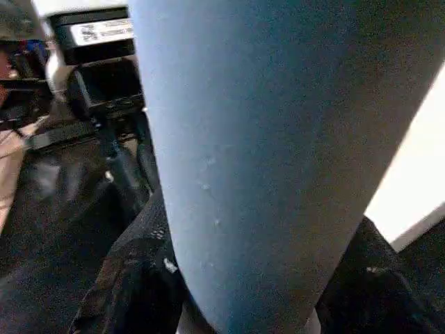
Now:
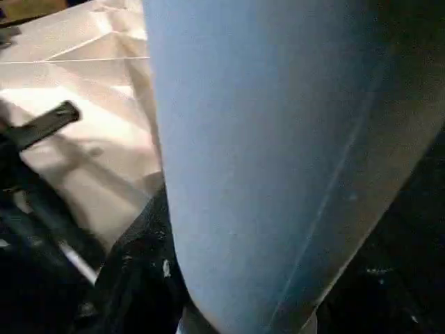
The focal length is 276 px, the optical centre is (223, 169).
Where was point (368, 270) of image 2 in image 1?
on the gripper
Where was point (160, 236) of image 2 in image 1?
on the gripper
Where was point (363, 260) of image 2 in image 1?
on the gripper
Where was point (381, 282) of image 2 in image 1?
on the gripper
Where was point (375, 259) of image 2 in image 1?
on the gripper
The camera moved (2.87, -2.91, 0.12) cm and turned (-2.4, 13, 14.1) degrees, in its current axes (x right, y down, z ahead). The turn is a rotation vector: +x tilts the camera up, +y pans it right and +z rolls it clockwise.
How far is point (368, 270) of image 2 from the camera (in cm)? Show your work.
In image 1: it moves with the camera, so can't triangulate
Depth by eye ≈ 6.3 cm
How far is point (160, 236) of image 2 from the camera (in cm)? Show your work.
In image 1: it moves with the camera, so can't triangulate
Depth by eye ≈ 7.0 cm
